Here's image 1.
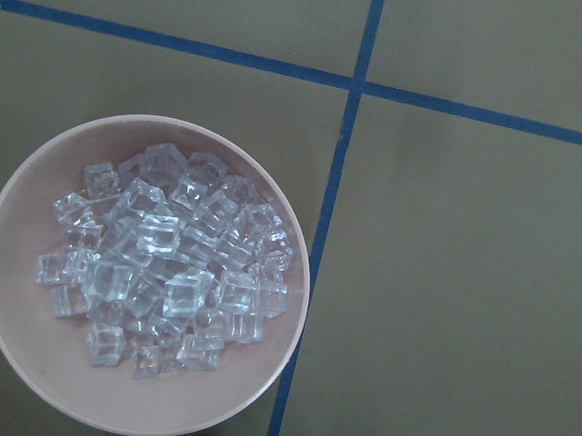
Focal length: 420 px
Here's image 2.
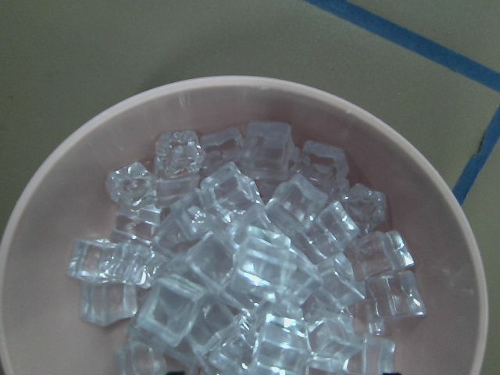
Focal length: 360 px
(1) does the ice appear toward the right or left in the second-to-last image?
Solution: left
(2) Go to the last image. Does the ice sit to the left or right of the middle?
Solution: right
